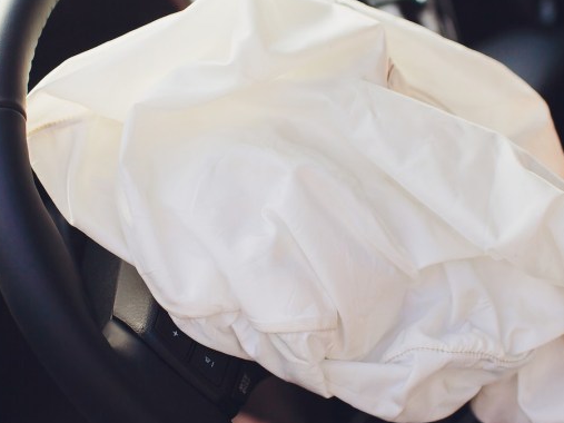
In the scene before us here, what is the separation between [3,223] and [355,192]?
22 cm

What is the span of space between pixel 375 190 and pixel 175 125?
14cm

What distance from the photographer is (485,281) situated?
22.3 inches

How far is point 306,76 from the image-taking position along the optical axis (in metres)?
0.57

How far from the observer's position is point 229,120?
0.55 metres

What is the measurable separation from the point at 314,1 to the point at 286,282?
20cm

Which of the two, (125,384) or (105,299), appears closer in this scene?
(125,384)

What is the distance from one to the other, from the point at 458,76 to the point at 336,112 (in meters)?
0.16

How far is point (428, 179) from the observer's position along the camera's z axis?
532 mm

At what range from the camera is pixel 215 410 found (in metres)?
0.56

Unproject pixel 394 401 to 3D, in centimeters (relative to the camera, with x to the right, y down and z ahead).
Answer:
(7, 12, 55)

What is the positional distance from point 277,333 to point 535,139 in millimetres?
285

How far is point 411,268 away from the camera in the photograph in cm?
54

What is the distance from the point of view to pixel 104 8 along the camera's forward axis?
2.92 ft

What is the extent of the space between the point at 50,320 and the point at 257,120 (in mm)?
182

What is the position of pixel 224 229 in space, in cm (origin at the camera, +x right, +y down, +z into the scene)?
(-4, 1, 52)

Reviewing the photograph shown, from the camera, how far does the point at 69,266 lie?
50 centimetres

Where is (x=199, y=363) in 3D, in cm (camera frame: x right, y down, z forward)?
(-6, 10, 57)

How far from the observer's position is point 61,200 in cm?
56
